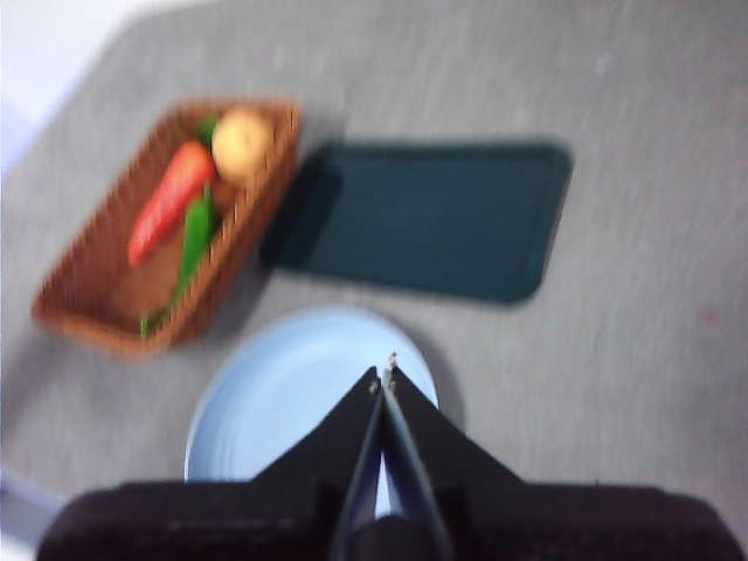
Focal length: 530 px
**Question:** Robot, how far are your fingertips from the blue plate at (284, 380)?
**Answer:** Approximately 33.0 centimeters.

**Question:** How far is the pepper at (201, 221) from where the fingertips are?
**Answer:** Approximately 43.9 centimeters.

